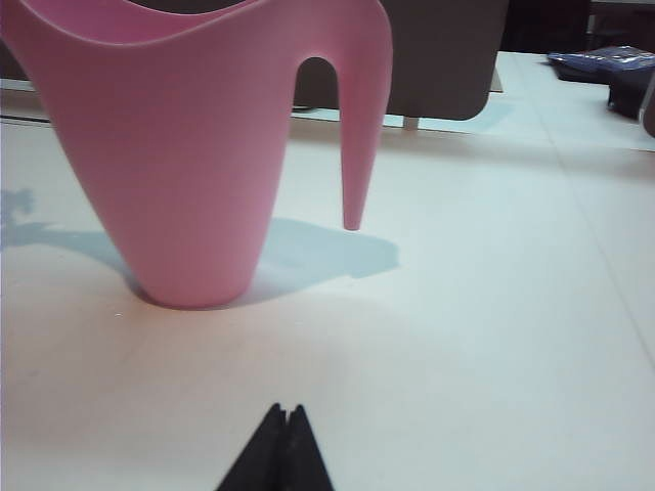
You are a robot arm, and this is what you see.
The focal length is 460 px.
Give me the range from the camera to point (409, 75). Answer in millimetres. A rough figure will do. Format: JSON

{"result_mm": 656}

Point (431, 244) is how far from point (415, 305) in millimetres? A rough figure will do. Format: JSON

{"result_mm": 92}

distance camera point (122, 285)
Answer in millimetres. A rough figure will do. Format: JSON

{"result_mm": 364}

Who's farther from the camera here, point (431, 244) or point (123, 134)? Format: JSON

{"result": "point (431, 244)"}

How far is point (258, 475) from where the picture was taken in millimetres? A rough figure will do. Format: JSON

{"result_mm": 77}

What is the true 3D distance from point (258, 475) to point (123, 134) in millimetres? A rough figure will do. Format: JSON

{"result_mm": 217}

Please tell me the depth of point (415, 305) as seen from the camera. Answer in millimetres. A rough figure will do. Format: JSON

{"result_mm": 354}

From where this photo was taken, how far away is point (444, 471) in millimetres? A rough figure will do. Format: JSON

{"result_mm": 241}

